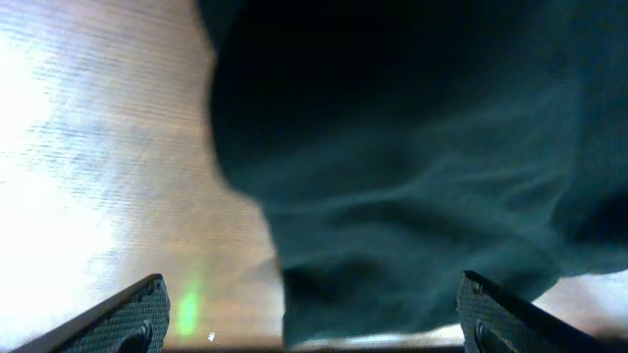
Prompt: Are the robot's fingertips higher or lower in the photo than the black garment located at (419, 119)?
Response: Lower.

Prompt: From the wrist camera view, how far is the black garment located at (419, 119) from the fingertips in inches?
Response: 2.5 inches.

